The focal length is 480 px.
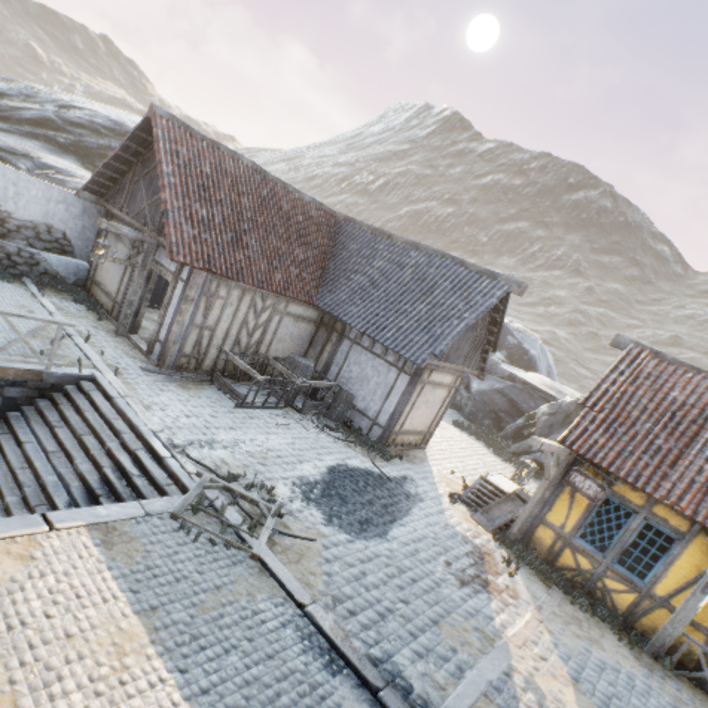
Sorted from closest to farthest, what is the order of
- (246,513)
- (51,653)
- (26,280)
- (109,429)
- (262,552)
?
1. (51,653)
2. (262,552)
3. (246,513)
4. (109,429)
5. (26,280)

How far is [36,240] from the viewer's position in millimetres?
14320

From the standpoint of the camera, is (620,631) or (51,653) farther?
(620,631)

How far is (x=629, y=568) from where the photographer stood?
10.9 meters

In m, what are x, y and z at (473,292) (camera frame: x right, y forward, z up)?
(3.42, 14.53, 1.76)

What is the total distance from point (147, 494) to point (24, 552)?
2.64 meters

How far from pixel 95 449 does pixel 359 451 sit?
23.4 feet

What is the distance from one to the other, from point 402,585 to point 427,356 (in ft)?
20.9

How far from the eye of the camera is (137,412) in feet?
31.0

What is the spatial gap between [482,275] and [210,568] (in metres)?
11.6

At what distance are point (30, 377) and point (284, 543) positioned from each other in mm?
6308

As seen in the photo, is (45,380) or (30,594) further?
(45,380)

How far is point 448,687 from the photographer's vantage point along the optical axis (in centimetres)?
648

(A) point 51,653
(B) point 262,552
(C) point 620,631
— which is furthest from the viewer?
(C) point 620,631

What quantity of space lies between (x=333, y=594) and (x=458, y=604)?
274 cm

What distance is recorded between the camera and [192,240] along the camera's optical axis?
38.4 ft

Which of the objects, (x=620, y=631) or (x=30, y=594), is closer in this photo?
(x=30, y=594)

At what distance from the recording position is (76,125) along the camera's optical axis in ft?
83.7

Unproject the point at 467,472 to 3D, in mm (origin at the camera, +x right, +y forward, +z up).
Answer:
(3811, 16493, -4089)

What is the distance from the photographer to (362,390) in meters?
15.0

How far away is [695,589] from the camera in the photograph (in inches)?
393

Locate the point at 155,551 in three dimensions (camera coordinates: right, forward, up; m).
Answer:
(-2.79, 6.24, -2.76)

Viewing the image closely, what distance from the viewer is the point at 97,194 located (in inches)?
567
